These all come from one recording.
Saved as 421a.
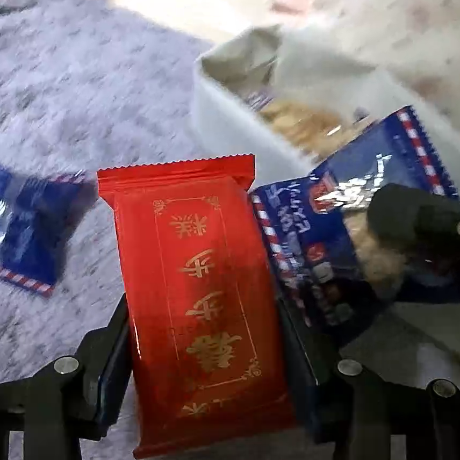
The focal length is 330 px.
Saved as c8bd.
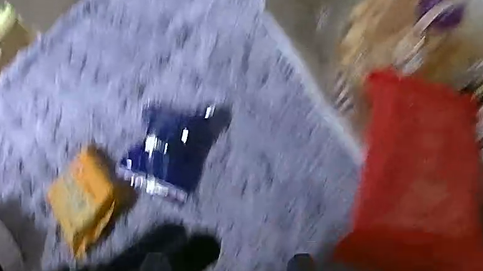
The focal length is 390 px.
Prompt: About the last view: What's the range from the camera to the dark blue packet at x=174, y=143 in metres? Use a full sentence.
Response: The depth at the dark blue packet at x=174, y=143 is 0.297 m.

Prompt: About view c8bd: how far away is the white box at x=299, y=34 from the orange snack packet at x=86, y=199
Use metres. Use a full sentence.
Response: A straight line from the orange snack packet at x=86, y=199 to the white box at x=299, y=34 would be 0.227 m long.

